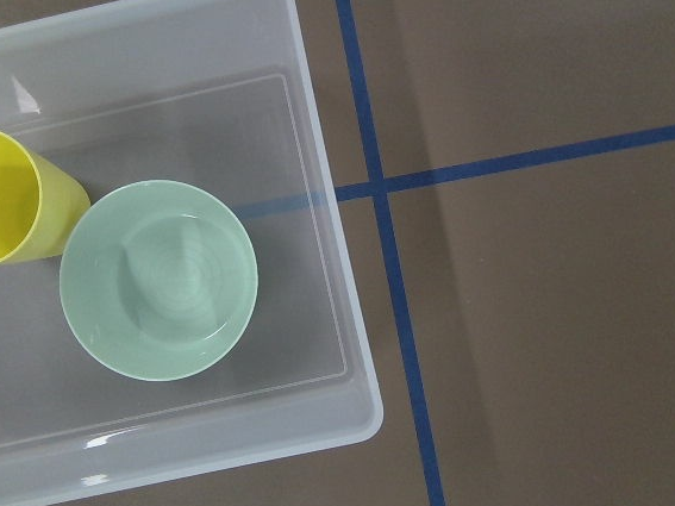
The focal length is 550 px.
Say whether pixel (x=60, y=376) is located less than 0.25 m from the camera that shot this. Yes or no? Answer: No
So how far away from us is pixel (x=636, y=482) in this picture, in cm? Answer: ~36.0 cm
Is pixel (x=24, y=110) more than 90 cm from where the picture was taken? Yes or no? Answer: No
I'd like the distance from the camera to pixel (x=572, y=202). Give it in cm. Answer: ~37.1 cm
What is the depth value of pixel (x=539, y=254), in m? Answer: ~0.369 m
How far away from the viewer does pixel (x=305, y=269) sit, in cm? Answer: ~37.1 cm
